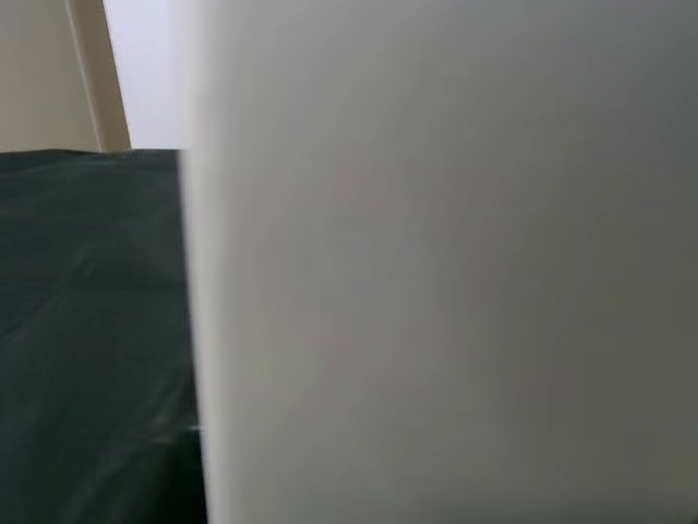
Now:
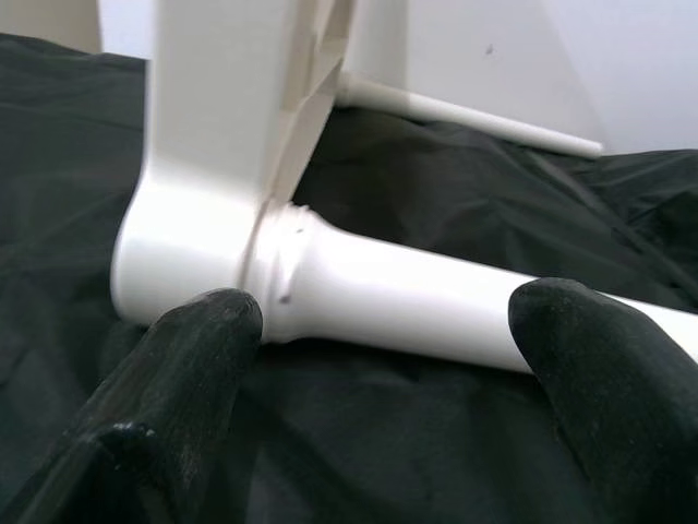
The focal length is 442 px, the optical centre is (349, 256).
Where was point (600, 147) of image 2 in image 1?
out of view
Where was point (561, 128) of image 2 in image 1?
out of view
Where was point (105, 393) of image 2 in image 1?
on the gripper
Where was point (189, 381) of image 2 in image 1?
on the gripper
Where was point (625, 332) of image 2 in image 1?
on the gripper
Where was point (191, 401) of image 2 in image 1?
on the gripper
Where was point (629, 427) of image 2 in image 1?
on the gripper
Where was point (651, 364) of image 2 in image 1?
on the gripper
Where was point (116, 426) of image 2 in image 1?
on the gripper
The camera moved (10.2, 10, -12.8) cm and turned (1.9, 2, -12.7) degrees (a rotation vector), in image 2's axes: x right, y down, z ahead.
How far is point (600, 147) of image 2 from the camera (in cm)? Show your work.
Same point in image 1: out of view, so can't triangulate
Depth ≈ 62.4 cm
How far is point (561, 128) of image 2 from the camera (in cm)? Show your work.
Same point in image 1: out of view, so can't triangulate
Depth ≈ 62.0 cm
